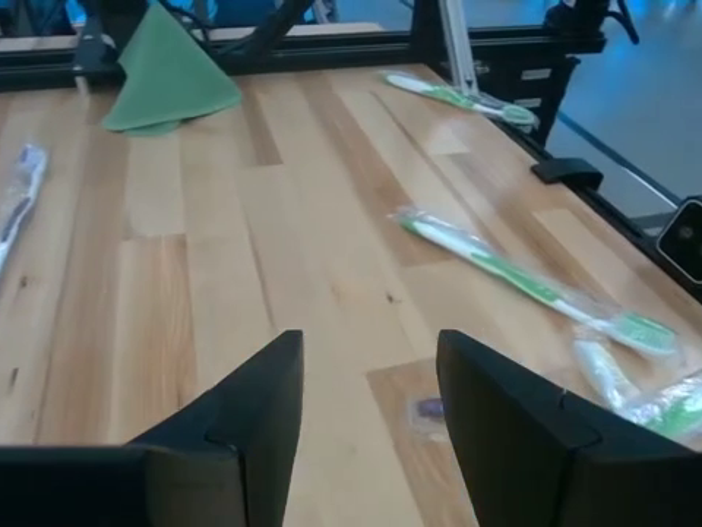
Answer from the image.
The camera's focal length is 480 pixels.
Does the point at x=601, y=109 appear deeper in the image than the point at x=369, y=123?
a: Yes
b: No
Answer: a: Yes
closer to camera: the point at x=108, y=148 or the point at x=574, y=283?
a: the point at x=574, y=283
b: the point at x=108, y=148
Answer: a: the point at x=574, y=283
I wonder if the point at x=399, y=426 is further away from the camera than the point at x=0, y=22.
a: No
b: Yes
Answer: a: No
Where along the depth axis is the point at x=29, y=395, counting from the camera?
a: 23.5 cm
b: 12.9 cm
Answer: a: 23.5 cm
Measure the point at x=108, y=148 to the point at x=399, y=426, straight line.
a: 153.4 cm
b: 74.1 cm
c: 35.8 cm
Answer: c: 35.8 cm
